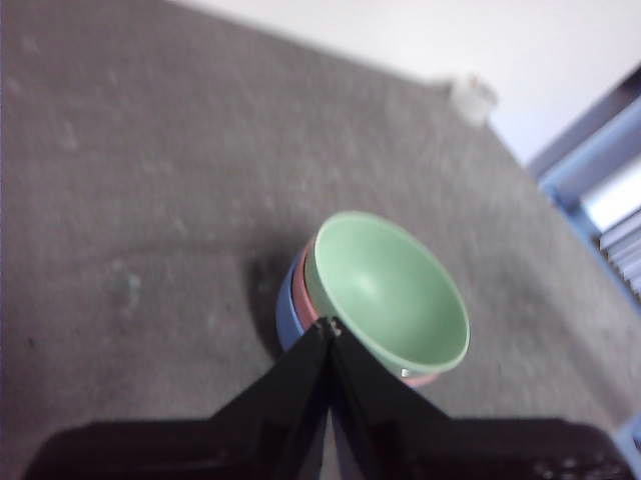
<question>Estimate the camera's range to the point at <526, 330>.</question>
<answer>647 mm</answer>
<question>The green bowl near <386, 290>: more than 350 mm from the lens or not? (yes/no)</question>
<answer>Yes</answer>
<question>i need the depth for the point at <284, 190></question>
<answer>550 mm</answer>
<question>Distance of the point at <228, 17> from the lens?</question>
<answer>754 mm</answer>
